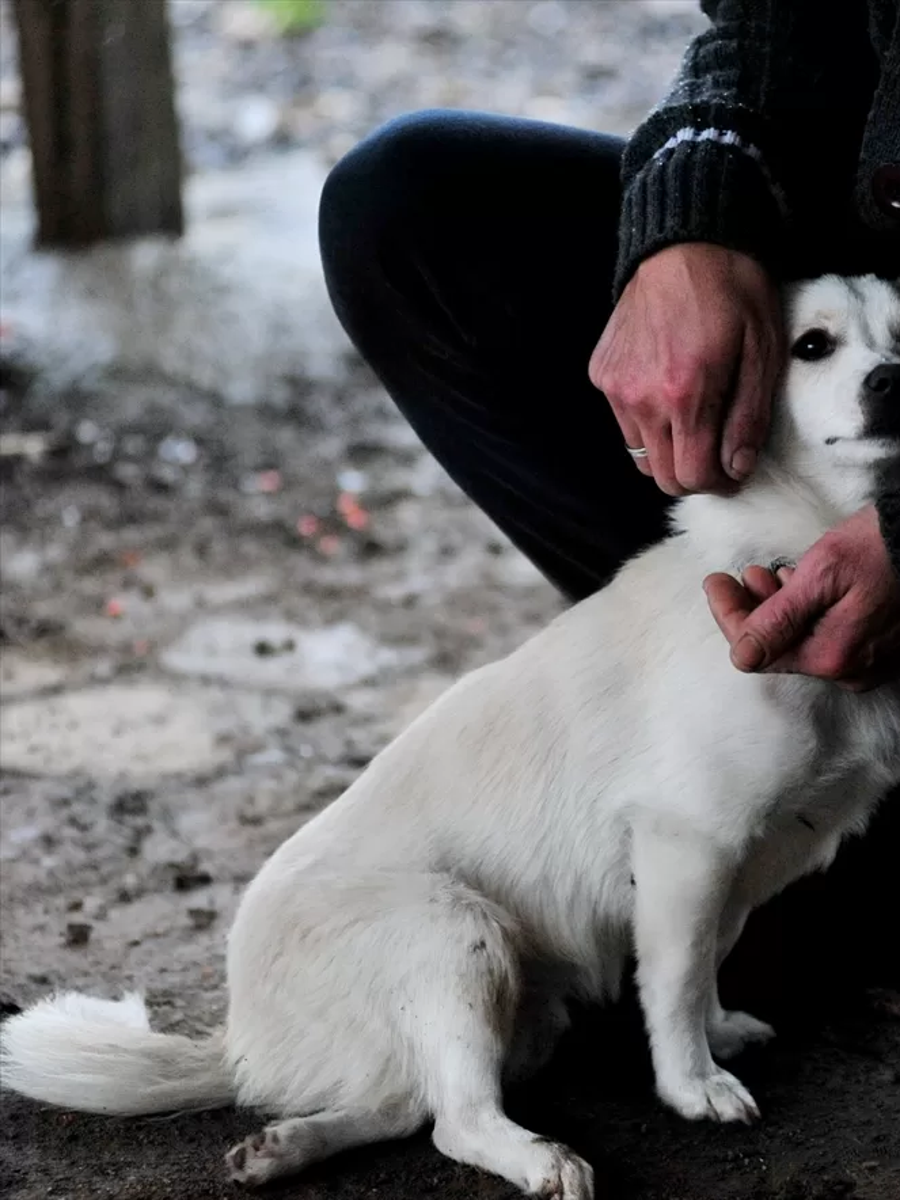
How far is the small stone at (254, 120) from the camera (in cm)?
619.3
